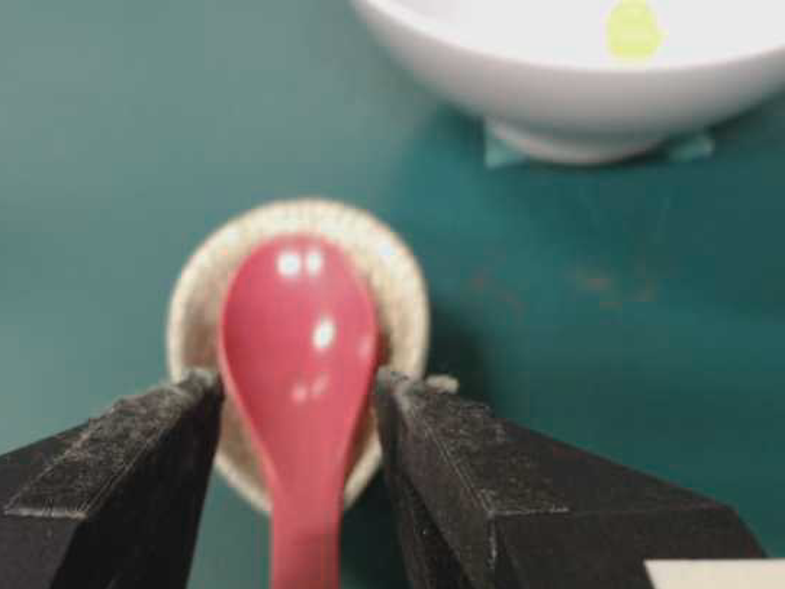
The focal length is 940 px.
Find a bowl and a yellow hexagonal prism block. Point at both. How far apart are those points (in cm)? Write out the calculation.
Bowl: pixel (582, 87), depth ~ 21.5 cm
Yellow hexagonal prism block: pixel (631, 26), depth ~ 28.6 cm
Gap across the image ~ 5.3 cm
Depth gap = 28.6 - 21.5 = 7.1 cm
Total distance = sqrt(gap across the image**2 + depth gap**2) = sqrt(5.3**2 + 7.1**2) = 8.9 cm
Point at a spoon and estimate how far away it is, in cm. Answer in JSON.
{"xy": [295, 392], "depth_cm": 22.4}
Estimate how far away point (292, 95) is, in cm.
32.4
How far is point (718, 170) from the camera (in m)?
0.281
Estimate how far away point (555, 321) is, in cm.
25.6
